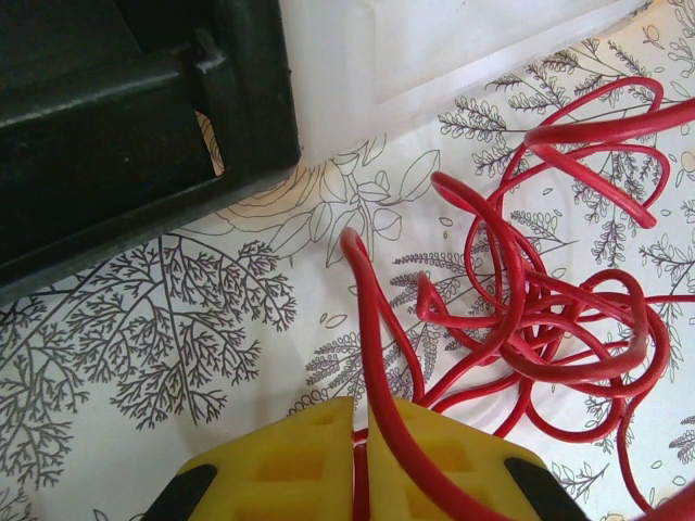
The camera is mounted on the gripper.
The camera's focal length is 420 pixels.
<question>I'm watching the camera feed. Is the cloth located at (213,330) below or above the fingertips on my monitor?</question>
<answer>above</answer>
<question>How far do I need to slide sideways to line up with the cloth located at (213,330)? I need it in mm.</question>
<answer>left 34 mm</answer>
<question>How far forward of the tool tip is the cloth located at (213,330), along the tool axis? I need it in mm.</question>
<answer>13 mm</answer>
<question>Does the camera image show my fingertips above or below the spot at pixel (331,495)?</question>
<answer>above</answer>
